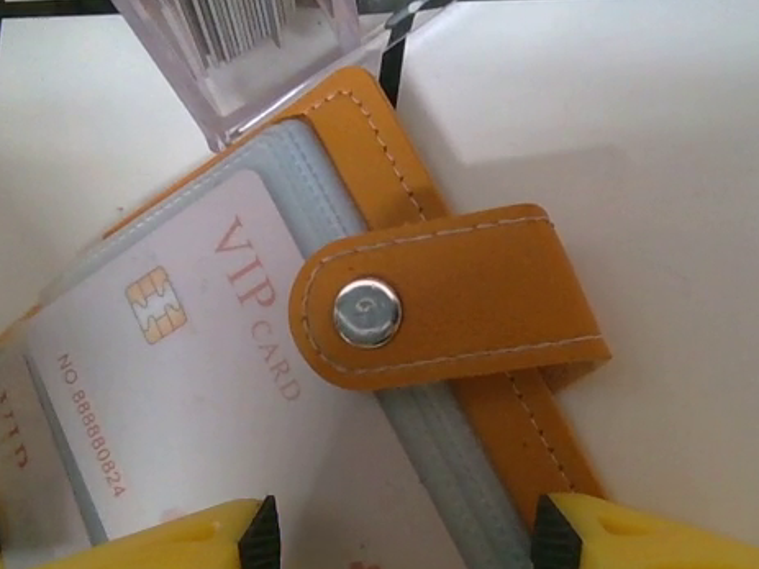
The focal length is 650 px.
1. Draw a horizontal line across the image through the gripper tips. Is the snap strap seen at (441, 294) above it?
yes
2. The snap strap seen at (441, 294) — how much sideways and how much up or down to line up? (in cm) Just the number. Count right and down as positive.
+0, -3
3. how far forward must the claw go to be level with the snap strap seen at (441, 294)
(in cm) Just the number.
1
